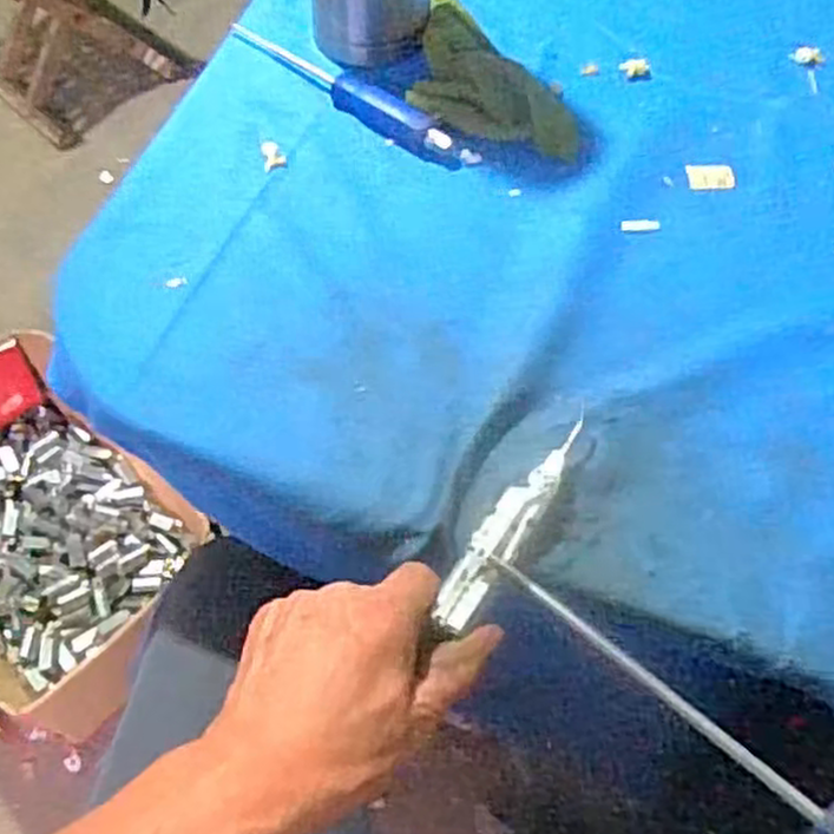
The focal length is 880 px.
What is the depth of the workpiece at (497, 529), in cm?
39.0
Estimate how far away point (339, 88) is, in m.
0.56
